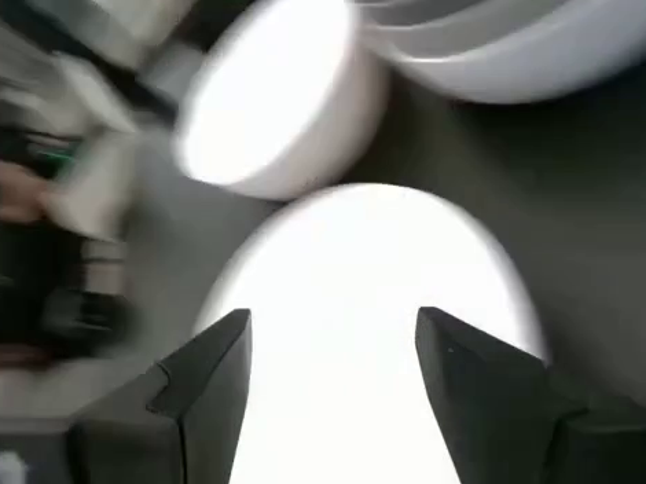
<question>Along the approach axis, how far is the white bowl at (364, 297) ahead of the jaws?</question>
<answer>12.1 cm.</answer>
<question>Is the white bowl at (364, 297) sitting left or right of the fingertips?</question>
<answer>Right.</answer>
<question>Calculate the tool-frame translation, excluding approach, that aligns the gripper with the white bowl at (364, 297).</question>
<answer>3.0 cm right, then 5.3 cm down.</answer>
